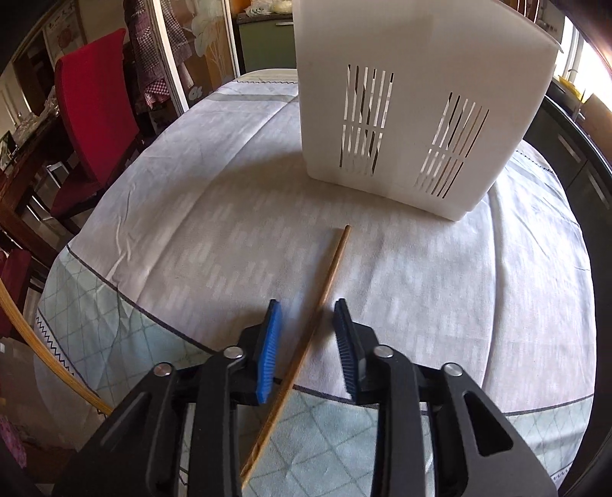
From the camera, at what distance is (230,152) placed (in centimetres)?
20.5

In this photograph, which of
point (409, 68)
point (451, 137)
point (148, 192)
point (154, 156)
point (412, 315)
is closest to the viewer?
point (409, 68)

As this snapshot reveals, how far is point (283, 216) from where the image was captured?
0.540 ft

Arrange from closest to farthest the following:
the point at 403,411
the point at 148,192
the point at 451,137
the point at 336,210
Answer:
the point at 403,411 → the point at 451,137 → the point at 336,210 → the point at 148,192

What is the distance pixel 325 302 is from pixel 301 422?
70 mm

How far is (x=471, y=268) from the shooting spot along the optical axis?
0.139 meters

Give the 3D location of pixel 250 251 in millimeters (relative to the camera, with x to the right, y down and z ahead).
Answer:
(-35, 0, 151)

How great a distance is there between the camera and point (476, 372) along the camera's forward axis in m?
0.104

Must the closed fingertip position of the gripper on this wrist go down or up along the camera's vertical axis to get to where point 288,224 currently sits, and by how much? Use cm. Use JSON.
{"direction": "up", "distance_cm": 5.6}

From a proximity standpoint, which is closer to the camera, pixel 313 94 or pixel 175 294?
pixel 313 94

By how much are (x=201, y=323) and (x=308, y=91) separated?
0.151 m

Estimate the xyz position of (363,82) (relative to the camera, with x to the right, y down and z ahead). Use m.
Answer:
(0.031, -0.089, 0.097)

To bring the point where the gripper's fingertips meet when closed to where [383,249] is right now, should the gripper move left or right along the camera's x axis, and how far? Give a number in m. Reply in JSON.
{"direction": "right", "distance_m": 0.051}

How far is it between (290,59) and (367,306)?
1684mm

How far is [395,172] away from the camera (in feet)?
0.471

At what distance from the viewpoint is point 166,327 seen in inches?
4.97

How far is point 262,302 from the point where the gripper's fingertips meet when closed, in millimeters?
27

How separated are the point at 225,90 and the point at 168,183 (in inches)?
8.56

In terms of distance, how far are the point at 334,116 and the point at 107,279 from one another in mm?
208

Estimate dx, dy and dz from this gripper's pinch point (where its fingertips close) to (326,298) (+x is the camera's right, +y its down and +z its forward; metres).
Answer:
(0.012, -0.010, 0.005)

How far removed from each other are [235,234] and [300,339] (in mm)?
84

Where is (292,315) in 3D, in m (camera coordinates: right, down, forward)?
(-0.006, 0.036, 0.130)

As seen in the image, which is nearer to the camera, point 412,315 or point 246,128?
point 412,315

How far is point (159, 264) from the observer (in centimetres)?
14.8

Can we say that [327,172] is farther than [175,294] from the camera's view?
Yes

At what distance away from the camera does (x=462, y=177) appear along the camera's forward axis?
4.77 inches

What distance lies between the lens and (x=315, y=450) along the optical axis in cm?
9.2
